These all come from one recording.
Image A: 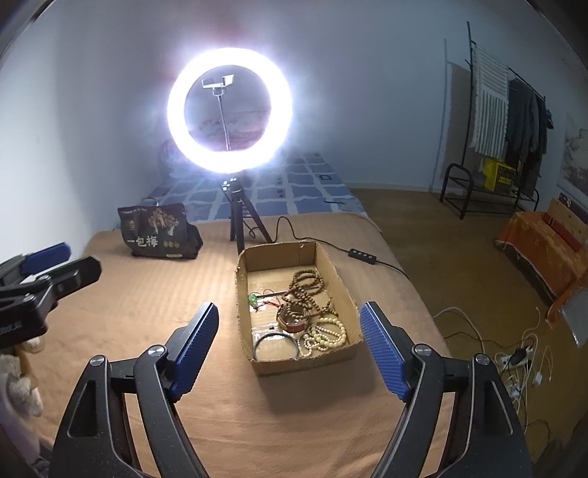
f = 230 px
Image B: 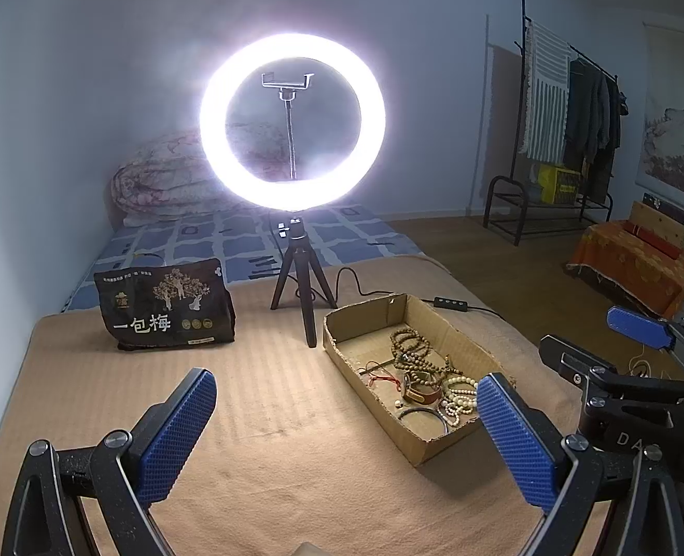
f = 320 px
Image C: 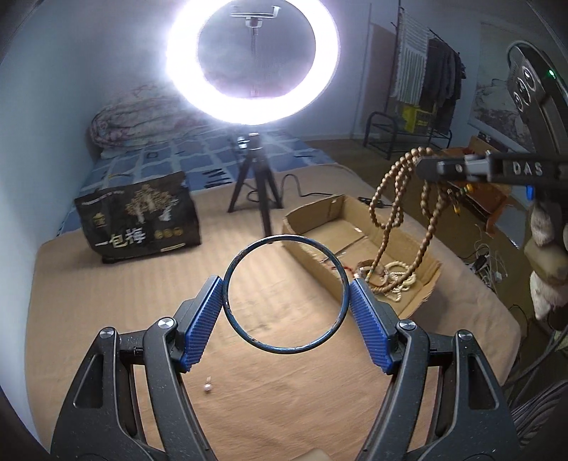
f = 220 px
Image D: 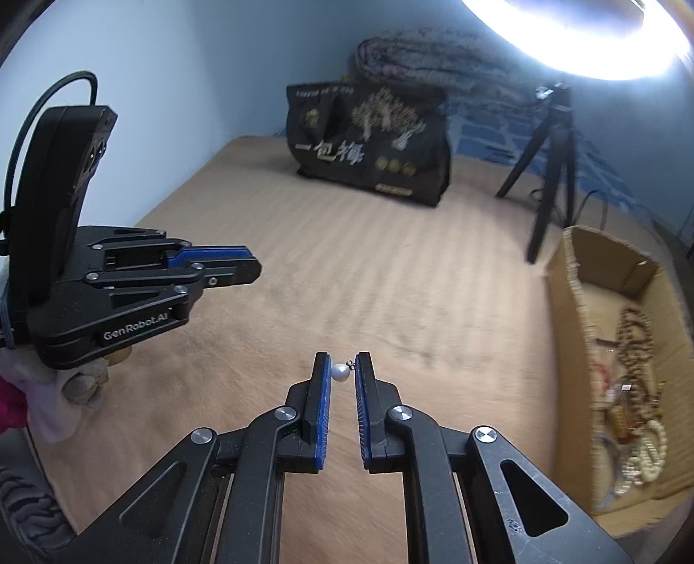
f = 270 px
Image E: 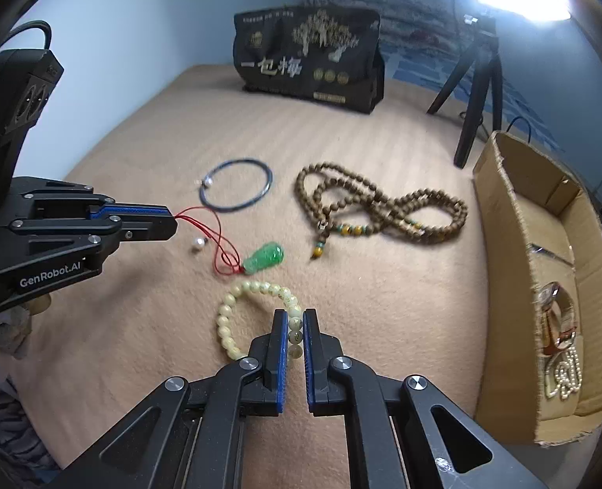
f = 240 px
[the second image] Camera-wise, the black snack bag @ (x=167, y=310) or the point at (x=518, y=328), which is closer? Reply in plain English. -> Closer: the black snack bag @ (x=167, y=310)
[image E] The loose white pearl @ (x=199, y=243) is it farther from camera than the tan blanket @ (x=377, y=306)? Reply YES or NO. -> YES.
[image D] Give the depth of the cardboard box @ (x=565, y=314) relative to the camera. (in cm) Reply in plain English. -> That's 16.4 cm.
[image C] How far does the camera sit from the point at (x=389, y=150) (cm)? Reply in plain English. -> Roughly 166.5 cm.
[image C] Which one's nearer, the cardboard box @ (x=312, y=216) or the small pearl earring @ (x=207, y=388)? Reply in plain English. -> The small pearl earring is closest.
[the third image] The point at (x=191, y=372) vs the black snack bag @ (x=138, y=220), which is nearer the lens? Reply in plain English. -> That's the point at (x=191, y=372).
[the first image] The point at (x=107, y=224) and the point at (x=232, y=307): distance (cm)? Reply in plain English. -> About 70.9 cm.
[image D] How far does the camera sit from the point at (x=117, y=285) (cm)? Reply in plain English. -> Roughly 9.3 cm.
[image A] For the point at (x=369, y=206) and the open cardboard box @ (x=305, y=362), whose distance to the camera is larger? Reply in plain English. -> It would be the point at (x=369, y=206).
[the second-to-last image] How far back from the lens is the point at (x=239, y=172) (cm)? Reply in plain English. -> Around 44.3 cm.
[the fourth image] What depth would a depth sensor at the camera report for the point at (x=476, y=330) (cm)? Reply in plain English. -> Close to 20.4 cm.
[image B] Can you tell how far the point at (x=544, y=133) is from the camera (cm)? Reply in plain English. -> Approximately 159.0 cm.
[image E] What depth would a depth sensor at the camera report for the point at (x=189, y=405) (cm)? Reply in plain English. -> Somewhere near 5.5 cm.
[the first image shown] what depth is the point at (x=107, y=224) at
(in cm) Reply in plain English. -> The depth is 68.6 cm.
